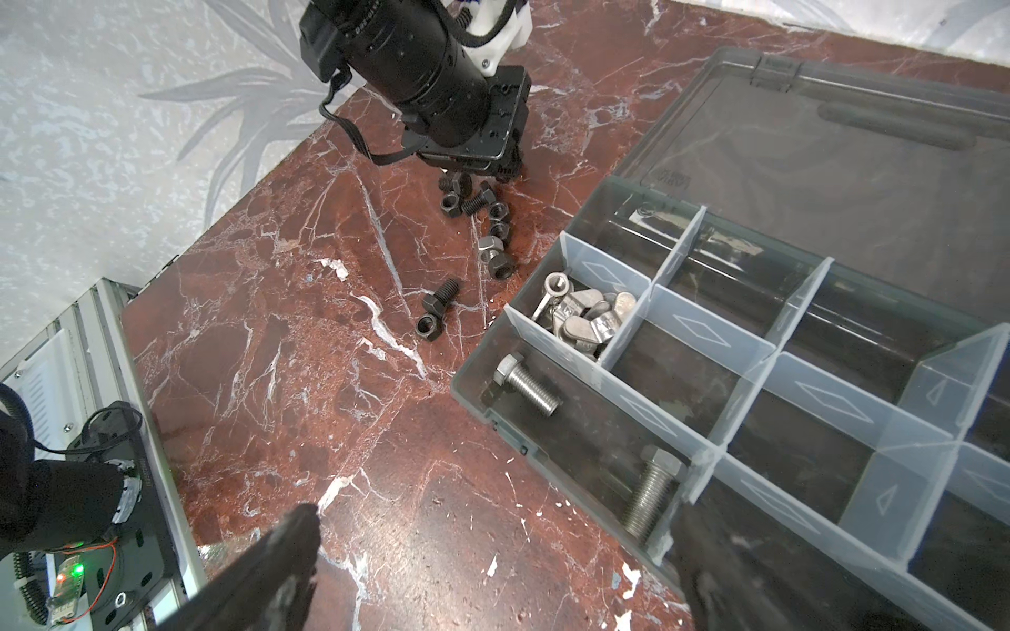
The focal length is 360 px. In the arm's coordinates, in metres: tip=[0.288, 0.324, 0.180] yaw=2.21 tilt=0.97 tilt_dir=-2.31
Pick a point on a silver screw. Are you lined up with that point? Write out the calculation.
Silver screw: pixel (510, 373)
Spot straight below the gripper: (556, 514)
Gap right in the picture ≈ -0.023 m
Gap up in the picture ≈ 0.087 m
Picture right, in the arm's axes = (cos(yaw), sin(yaw)) = (cos(2.21), sin(2.21)) = (-0.597, 0.803)
Picture up, in the arm's axes = (-sin(yaw), cos(yaw)) = (-0.803, -0.597)
Move = gap right × picture right + gap up × picture up = -0.023 × (-0.597, 0.803) + 0.087 × (-0.803, -0.597) = (-0.056, -0.070) m
Goal = tip + move = (0.288, 0.324) + (-0.056, -0.070) = (0.232, 0.254) m
Length of the move = √((-0.056)² + (-0.070)²) = 0.090 m
Lined up (within 0.02 m)? 0.090 ≥ 0.02, so no
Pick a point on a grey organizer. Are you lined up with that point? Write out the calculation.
Grey organizer: pixel (720, 379)
Spot straight below the gripper: (556, 514)
Gap right in the picture ≈ 0.120 m
Gap up in the picture ≈ 0.076 m
Picture right, in the arm's axes = (cos(yaw), sin(yaw)) = (cos(2.21), sin(2.21)) = (-0.597, 0.803)
Picture up, in the arm's axes = (-sin(yaw), cos(yaw)) = (-0.803, -0.597)
Move = gap right × picture right + gap up × picture up = 0.120 × (-0.597, 0.803) + 0.076 × (-0.803, -0.597) = (-0.133, 0.051) m
Goal = tip + move = (0.288, 0.324) + (-0.133, 0.051) = (0.155, 0.375) m
Length of the move = √((-0.133)² + 0.051²) = 0.142 m
Lined up (within 0.02 m)? 0.142 ≥ 0.02, so no
